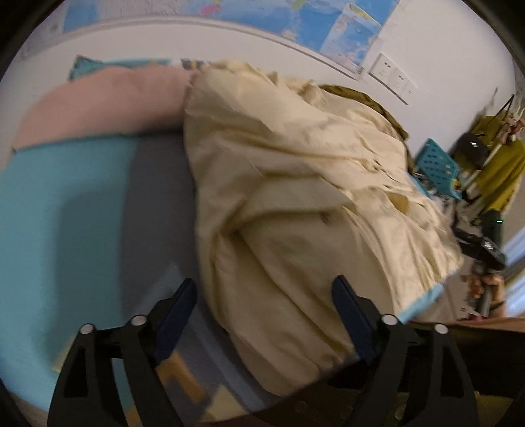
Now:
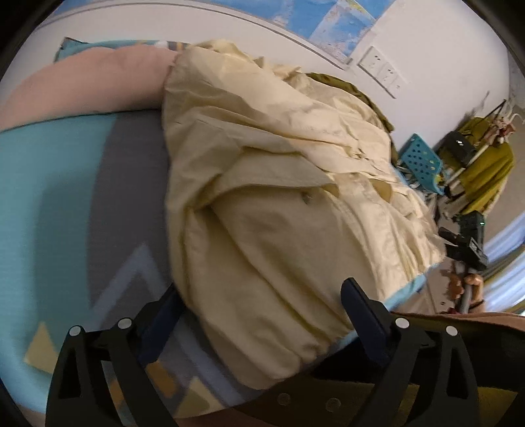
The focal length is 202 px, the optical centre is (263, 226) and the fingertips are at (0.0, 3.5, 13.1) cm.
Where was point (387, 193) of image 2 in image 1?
[404, 204]
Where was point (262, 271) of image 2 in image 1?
[286, 290]
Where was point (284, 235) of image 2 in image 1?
[306, 255]
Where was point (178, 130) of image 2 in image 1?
[202, 155]
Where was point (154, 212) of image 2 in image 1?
[183, 234]
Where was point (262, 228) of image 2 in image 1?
[286, 251]
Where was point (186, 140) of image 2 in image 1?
[211, 167]
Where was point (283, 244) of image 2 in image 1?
[306, 264]
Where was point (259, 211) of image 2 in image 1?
[283, 234]
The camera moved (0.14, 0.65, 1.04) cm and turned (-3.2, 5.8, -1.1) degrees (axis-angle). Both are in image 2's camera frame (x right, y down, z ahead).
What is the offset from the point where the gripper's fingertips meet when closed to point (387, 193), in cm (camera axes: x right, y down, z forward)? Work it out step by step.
Same point in image 1: (404, 204)
Lens distortion: too large to triangulate
Estimated depth ≈ 25.3 cm
Right of the camera ≈ 18.3 cm
Down from the camera ≈ -4.9 cm
Offset = (right, down, depth) - fingertips = (18.3, -4.9, 25.3) - (0.0, 3.5, 13.1) = (18.3, -8.4, 12.2) cm
Would closing now pinch that exact spot? no
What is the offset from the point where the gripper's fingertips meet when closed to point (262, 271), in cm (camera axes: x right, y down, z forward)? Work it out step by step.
Same point in image 1: (286, 290)
Lens distortion: small
With the camera's turn undone = (286, 290) rotated by (3.2, -5.8, 1.1) degrees = (264, 278)
Disparity in y = 278 - 271 = 7 px, too small to triangulate
Estimated depth ≈ 10.7 cm
Right of the camera = (x - centre x) * depth / focal length = (262 - 263) * 10.7 / 202 = -0.1 cm
Down from the camera = (y - centre y) * depth / focal length = (271 - 226) * 10.7 / 202 = 2.4 cm
Offset = (right, down, depth) - fingertips = (-0.1, 2.4, 10.7) - (0.0, 3.5, 13.1) = (-0.1, -1.1, -2.4) cm
Would closing now pinch that exact spot? maybe
